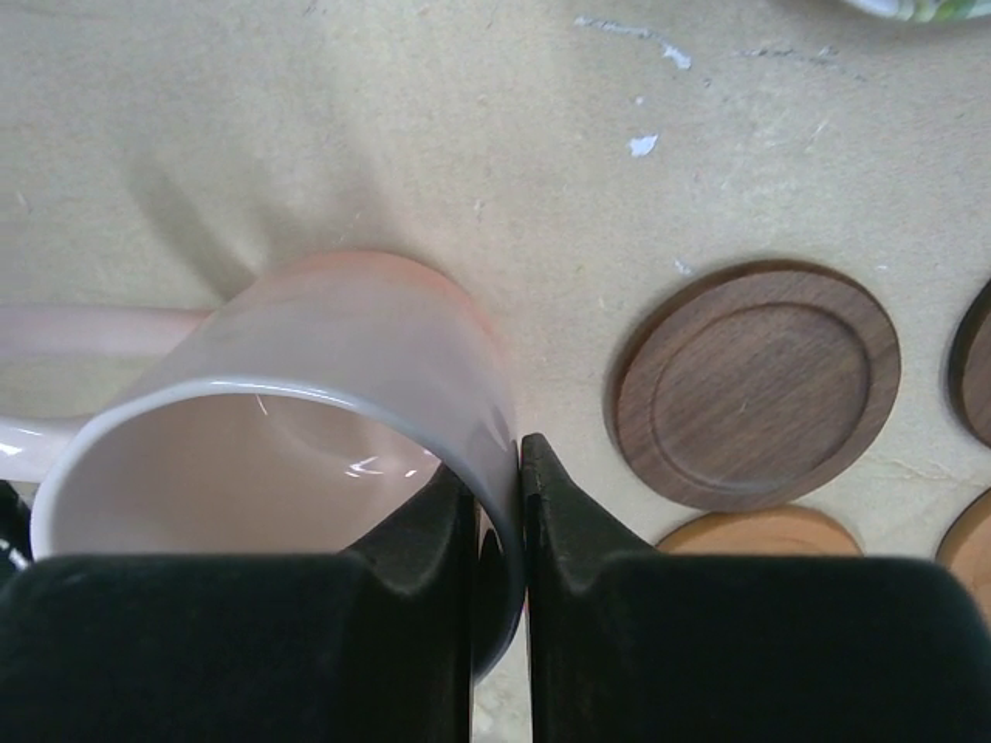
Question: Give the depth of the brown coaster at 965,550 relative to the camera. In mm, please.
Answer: About 222 mm

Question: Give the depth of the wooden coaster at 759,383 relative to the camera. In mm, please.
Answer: About 187 mm

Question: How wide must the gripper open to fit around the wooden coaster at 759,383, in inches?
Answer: About 3.5 in

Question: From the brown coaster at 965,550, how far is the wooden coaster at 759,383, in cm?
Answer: About 11.6 cm

